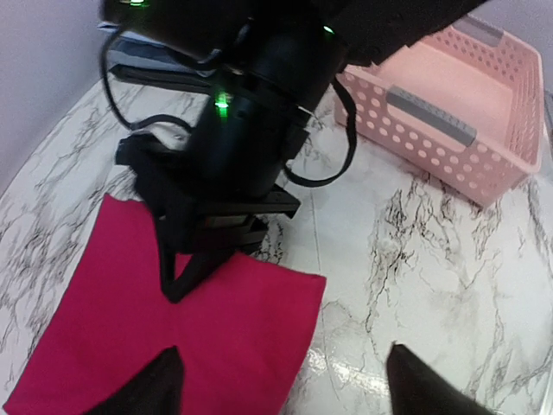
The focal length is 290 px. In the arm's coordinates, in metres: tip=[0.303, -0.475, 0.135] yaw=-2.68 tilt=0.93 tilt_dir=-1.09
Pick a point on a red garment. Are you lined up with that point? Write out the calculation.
Red garment: at (114, 313)
Spot straight below the gripper: (290, 362)
Gap right in the picture ≈ -0.151 m
Gap up in the picture ≈ 0.029 m
Picture right, in the arm's axes = (cos(yaw), sin(yaw)) = (cos(-2.68), sin(-2.68)) = (-0.895, -0.445)
Picture up, in the arm's axes = (-sin(yaw), cos(yaw)) = (0.445, -0.895)
Move = gap right × picture right + gap up × picture up = -0.151 × (-0.895, -0.445) + 0.029 × (0.445, -0.895) = (0.148, 0.041) m
New position = tip + move = (0.303, -0.475) + (0.148, 0.041) = (0.451, -0.434) m
Distance to move = √(0.148² + 0.041²) = 0.154 m
Lined up (within 0.02 m)? 0.154 ≥ 0.02, so no
